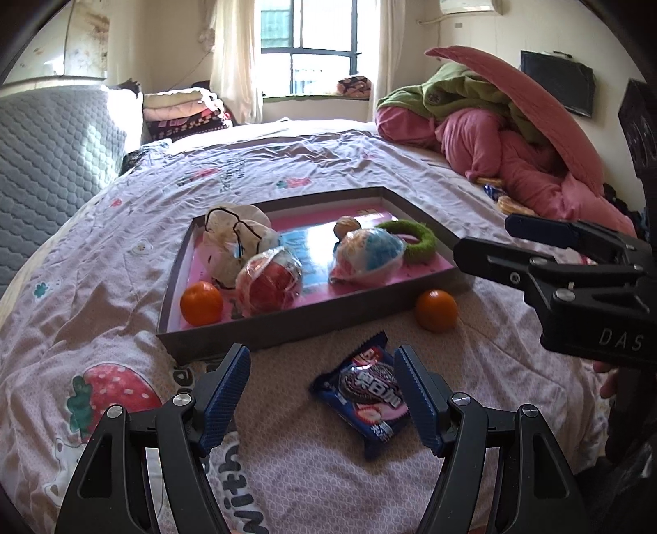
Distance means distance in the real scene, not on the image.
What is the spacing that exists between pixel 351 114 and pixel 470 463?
3.23 meters

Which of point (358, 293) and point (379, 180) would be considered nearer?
point (358, 293)

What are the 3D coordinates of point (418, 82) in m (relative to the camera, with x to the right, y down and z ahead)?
(1.212, -2.571, 2.349)

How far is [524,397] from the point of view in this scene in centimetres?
14.3

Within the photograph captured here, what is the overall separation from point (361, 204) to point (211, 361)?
12.41 inches

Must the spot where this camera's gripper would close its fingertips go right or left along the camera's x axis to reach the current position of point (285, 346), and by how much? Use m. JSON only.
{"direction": "left", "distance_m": 0.031}

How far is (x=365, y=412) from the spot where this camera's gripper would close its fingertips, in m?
0.05

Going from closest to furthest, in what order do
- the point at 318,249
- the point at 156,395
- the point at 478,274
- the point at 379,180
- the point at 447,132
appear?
the point at 478,274 < the point at 156,395 < the point at 318,249 < the point at 379,180 < the point at 447,132

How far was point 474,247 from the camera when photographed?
0.11 metres

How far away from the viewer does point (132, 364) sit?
0.16m

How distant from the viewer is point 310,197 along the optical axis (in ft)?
1.20

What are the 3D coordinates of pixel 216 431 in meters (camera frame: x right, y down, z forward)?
(-0.036, 0.050, 0.068)

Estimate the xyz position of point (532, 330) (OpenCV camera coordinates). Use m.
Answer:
(0.207, 0.049, 0.186)

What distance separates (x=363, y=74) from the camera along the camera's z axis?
2480 millimetres

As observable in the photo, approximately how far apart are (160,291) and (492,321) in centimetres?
34.6

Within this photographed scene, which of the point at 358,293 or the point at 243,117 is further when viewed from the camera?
the point at 243,117

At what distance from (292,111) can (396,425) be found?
117.64 inches

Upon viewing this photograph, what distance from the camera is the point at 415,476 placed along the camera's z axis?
0.11 m

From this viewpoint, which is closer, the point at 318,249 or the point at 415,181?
the point at 318,249

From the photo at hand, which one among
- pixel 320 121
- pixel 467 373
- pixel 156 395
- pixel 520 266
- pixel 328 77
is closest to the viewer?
pixel 520 266

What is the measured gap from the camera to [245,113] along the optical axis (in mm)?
2022

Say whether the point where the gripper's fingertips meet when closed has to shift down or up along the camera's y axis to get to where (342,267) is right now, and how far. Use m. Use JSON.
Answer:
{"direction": "up", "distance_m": 0.048}

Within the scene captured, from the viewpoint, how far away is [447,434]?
0.06m

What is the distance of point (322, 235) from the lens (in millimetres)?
319

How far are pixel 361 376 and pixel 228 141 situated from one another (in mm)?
1049

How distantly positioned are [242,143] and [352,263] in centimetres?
82.3

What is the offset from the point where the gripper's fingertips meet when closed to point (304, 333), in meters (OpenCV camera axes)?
(-0.016, 0.006, 0.068)
